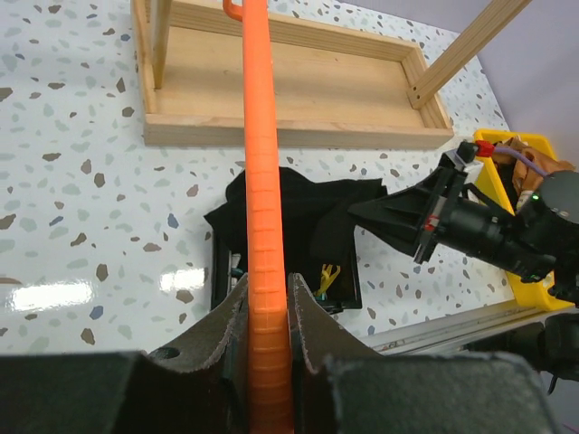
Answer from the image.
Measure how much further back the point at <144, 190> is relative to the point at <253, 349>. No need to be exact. Subtracting the depth of the point at <253, 349> from that of the point at <144, 190> gives 37 cm.
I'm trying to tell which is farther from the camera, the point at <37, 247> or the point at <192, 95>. Between the point at <192, 95> and the point at <37, 247>, the one that lies farther from the camera is the point at <192, 95>.
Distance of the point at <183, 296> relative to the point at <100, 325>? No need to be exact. Measured in 3D, the distance from the point at <100, 325> to the point at <183, 296> is 9 cm.
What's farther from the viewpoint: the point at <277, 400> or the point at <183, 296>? Of the point at <277, 400> and the point at <183, 296>, the camera is farther from the point at <183, 296>.
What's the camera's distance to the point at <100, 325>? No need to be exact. The distance between the lens and the point at <100, 325> is 39 cm.
